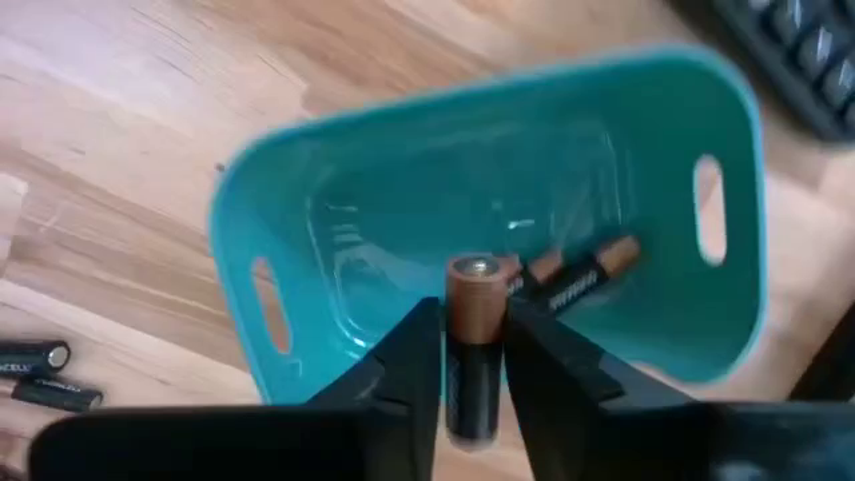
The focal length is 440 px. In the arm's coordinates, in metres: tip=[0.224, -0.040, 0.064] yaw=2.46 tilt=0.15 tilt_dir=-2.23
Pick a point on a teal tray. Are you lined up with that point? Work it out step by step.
Teal tray: pixel (346, 174)
Spot straight below the gripper: (480, 316)
Error right in the picture ≈ -0.047 m
Error up in the picture ≈ 0.031 m
Picture right, in the arm's axes = (cos(yaw), sin(yaw)) = (cos(2.46), sin(2.46)) = (-0.777, 0.630)
Picture up, in the arm's axes = (-sin(yaw), cos(yaw)) = (-0.630, -0.777)
Move = error right · picture right + error up · picture up = -0.047 · (-0.777, 0.630) + 0.031 · (-0.630, -0.777) = (0.017, -0.054) m
Goal = tip + move = (0.224, -0.040) + (0.017, -0.054) = (0.241, -0.094) m
Distance to move = √(0.017² + (-0.054)²) = 0.057 m
Lined up (within 0.02 m)? 0.057 ≥ 0.02, so no
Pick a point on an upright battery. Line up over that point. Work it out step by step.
Upright battery: pixel (470, 350)
Spot straight below the gripper: (480, 316)
Error right in the picture ≈ -0.003 m
Error up in the picture ≈ -0.001 m
Picture right, in the arm's axes = (cos(yaw), sin(yaw)) = (cos(2.46), sin(2.46)) = (-0.777, 0.630)
Picture up, in the arm's axes = (-sin(yaw), cos(yaw)) = (-0.630, -0.777)
Move = error right · picture right + error up · picture up = -0.003 · (-0.777, 0.630) + (-0.001) · (-0.630, -0.777) = (0.003, -0.001) m
Goal = tip + move = (0.224, -0.040) + (0.003, -0.001) = (0.227, -0.041) m
Distance to move = √(0.003² + (-0.001)²) = 0.003 m
Lined up before the move (within 0.02 m)? 0.003 < 0.02, so yes
